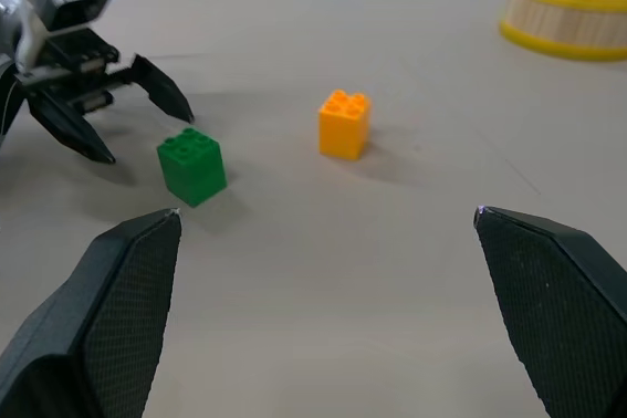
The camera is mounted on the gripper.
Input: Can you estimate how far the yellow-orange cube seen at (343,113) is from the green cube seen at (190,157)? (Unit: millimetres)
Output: ~115 mm
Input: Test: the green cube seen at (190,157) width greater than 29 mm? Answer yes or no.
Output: Yes
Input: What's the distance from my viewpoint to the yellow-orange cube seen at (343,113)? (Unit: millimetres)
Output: ~322 mm
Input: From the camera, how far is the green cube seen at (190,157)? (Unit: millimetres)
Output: ~286 mm
